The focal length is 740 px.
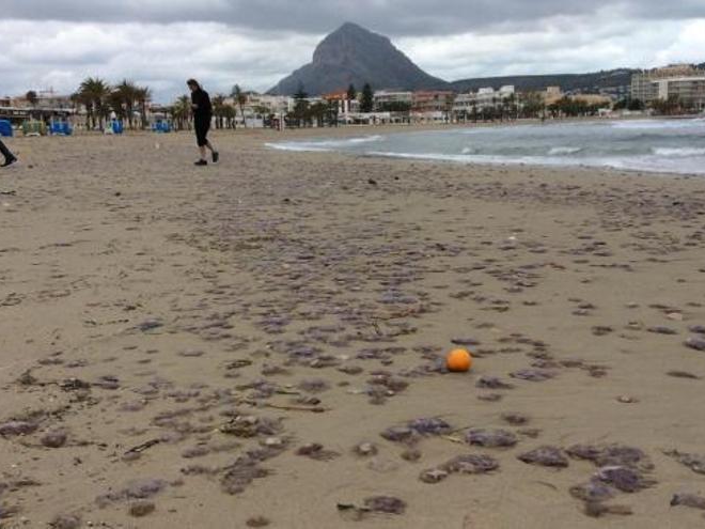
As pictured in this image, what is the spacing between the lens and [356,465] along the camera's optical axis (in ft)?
8.20

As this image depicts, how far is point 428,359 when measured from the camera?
3.60 m

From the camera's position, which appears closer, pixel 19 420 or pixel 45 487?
pixel 45 487

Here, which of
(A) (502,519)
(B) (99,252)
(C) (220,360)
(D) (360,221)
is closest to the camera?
(A) (502,519)

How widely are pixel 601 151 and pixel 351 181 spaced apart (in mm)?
18852

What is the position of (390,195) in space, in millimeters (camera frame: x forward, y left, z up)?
(11476, -589, 1077)

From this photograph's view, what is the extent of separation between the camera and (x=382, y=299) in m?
4.82

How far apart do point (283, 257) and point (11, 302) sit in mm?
2276

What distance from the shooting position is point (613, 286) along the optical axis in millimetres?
5081

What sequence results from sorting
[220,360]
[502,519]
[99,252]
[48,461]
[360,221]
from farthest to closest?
[360,221]
[99,252]
[220,360]
[48,461]
[502,519]

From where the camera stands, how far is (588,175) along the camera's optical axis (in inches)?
620

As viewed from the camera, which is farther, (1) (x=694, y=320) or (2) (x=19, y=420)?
(1) (x=694, y=320)

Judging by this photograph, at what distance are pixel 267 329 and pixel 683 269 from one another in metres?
3.36

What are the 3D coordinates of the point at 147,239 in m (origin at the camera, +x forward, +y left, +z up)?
(7.15, 1.96, 0.24)

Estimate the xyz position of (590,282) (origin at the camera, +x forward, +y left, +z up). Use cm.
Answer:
(521, -168, -13)

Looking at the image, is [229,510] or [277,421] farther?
[277,421]

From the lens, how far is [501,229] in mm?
7847

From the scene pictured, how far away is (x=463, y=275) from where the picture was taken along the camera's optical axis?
18.2 ft

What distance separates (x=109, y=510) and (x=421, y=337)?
211 cm

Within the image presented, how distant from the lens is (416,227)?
26.6 feet

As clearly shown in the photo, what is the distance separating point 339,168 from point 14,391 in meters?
15.4

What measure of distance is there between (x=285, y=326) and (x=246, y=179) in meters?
10.5

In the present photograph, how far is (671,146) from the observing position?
30.8 metres
